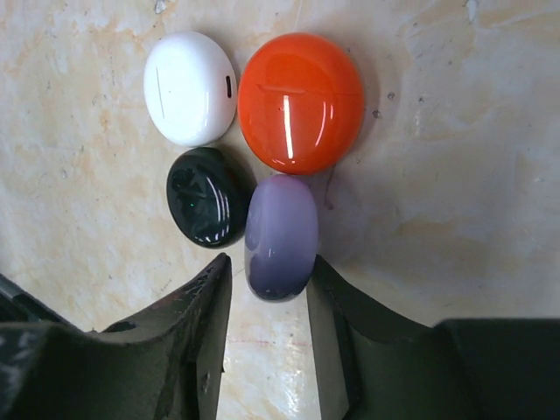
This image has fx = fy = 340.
Q1. Figure out whether the spot at (118,146) or the spot at (223,171) is nearer the camera. Format: JSON
A1. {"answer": "spot at (223,171)"}

Q2. Compare the spot at (423,266) with the spot at (149,171): which one is closer to the camera? Format: JSON
A2. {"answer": "spot at (423,266)"}

Q3. what is distance of the spot at (356,23) to the camera
In m, please. Roughly is fine. Format: JSON
A3. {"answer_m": 0.12}

Q4. How far does the camera sit from the spot at (307,122) (m)? Roughly is fine. Format: JSON
A4. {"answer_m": 0.11}

Q5. Estimate the true distance between the spot at (223,171) and the spot at (118,146). In m, please. Roughly is fine. Format: JSON
A5. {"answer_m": 0.11}

Q6. What's the distance from my viewpoint to the spot at (186,119) (m)? Roughly is fine. Format: JSON
A6. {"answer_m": 0.15}

Q7. Estimate, in the real 3D scene, the distance from the spot at (356,23) to the spot at (307,122). In m, please. Roughly is fine. Format: JSON
A7. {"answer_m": 0.04}

